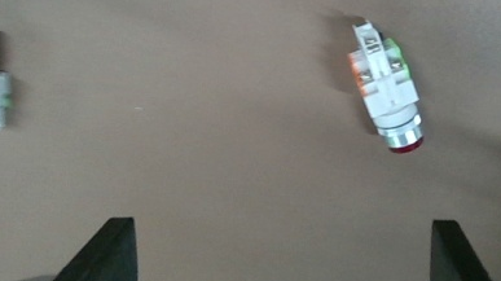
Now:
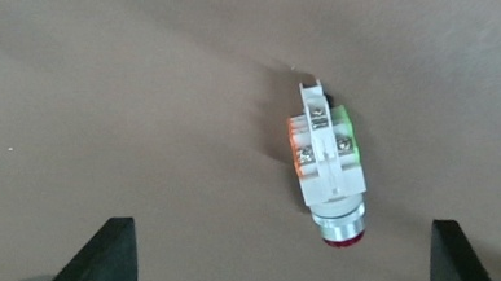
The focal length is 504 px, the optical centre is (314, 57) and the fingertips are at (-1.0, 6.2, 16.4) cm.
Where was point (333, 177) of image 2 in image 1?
[390, 91]
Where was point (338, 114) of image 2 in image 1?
[387, 43]
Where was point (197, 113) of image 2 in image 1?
[275, 61]
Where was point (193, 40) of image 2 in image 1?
[264, 3]
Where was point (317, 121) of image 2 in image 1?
[371, 47]
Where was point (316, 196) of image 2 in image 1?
[378, 108]
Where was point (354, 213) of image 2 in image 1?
[411, 122]
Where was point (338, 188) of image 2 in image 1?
[395, 100]
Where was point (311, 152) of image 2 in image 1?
[370, 73]
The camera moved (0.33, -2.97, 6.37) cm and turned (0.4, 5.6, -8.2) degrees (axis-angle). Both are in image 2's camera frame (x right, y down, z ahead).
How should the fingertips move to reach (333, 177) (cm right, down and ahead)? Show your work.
Match in image 1: (390, 91)
Lens distortion: small
Without the rotation = (390, 91) rotated by (-0.4, -5.6, 8.2) degrees = (335, 101)
Disparity in y = 101 - 177 = -76 px
Pixels from centre = 101 - 57 = 44 px
Depth = (focal length * move down - pixels from centre * move ahead) / disparity = (504 * (-2.97) - 44 * 6.37) / (-76) = (-1496.88 - 280.28) / (-76) = -1777.16 / (-76) = 23.4 cm
Right of the camera = (x - centre x) * depth / focal length = (333 - 314) * 23.4 / 504 = 0.9 cm
Down from the camera = (y - centre y) * depth / focal length = (177 - 57) * 23.4 / 504 = 5.6 cm
From the fingertips = (right, down, depth) - fingertips = (0.9, 5.6, 23.4) - (-1.0, 6.2, 16.4) = (1.9, -0.6, 7.0) cm
Between the fingers? no
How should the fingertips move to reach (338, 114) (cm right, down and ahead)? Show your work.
Match in image 1: (387, 43)
Lens distortion: small
Without the rotation = (387, 43) rotated by (-0.4, -5.6, 8.2) degrees = (338, 54)
Disparity in y = 54 - 114 = -60 px
Pixels from centre = 54 - 57 = -3 px
Depth = (focal length * move down - pixels from centre * move ahead) / disparity = (504 * (-2.97) - (-3) * 6.37) / (-60) = (-1496.88 - (-19.11)) / (-60) = -1477.77 / (-60) = 24.6 cm
Right of the camera = (x - centre x) * depth / focal length = (338 - 314) * 24.6 / 504 = 1.2 cm
Down from the camera = (y - centre y) * depth / focal length = (114 - 57) * 24.6 / 504 = 2.8 cm
From the fingertips = (right, down, depth) - fingertips = (1.2, 2.8, 24.6) - (-1.0, 6.2, 16.4) = (2.2, -3.4, 8.2) cm
Between the fingers? no
